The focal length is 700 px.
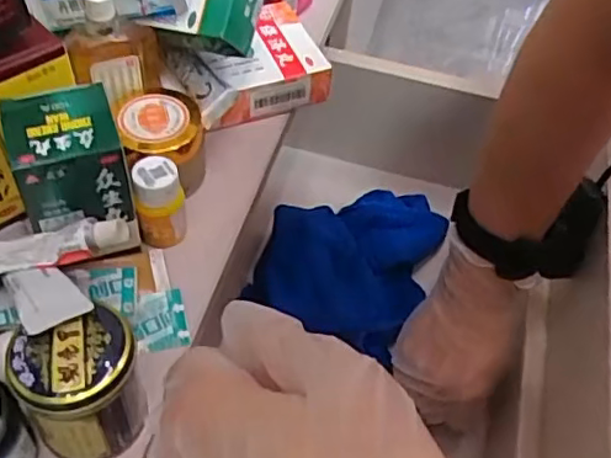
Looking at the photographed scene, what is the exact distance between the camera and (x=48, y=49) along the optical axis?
0.35m

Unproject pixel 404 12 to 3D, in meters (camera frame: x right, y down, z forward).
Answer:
(0.158, -0.344, 1.106)

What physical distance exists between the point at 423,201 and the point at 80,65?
1.197ft

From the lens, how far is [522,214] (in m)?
0.44

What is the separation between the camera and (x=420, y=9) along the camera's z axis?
44.10 inches

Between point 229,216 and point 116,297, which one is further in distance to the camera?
point 229,216

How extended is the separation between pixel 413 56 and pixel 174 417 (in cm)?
99.0

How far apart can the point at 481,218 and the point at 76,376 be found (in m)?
0.28

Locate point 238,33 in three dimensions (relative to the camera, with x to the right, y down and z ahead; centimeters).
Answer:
(-3.9, -11.3, 40.2)

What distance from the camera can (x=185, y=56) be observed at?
16.96 inches

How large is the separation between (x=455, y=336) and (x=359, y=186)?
0.23 meters

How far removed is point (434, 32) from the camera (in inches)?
43.67

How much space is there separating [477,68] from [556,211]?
2.461 feet

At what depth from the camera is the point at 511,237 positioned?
0.45 meters

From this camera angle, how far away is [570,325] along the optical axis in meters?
0.49

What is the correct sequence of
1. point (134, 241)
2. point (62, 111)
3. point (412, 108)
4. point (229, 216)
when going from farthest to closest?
point (412, 108) > point (229, 216) > point (134, 241) > point (62, 111)

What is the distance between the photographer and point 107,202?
350 mm

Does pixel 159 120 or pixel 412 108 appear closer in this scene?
pixel 159 120

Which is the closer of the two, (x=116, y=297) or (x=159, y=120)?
(x=116, y=297)

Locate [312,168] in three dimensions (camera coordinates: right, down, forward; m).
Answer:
(0.007, -0.061, 0.698)

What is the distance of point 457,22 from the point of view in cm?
113.1

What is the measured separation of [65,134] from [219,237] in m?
0.13

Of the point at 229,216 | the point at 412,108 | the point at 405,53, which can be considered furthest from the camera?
the point at 405,53
